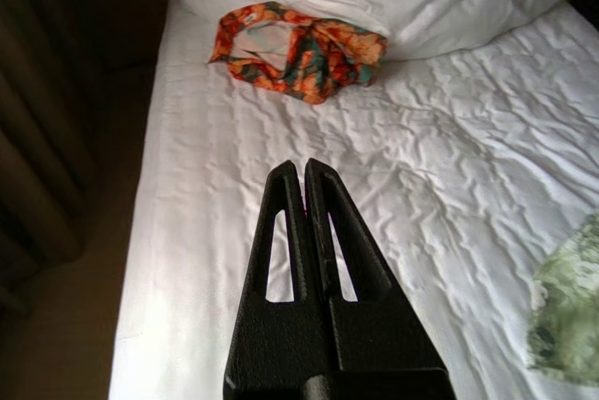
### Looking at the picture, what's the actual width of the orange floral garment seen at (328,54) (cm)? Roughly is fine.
20 cm.

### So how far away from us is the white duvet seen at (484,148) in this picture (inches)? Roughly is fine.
34 in.

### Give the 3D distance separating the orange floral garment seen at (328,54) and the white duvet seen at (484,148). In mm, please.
397 mm.

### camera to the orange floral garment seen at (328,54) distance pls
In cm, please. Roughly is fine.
97 cm.

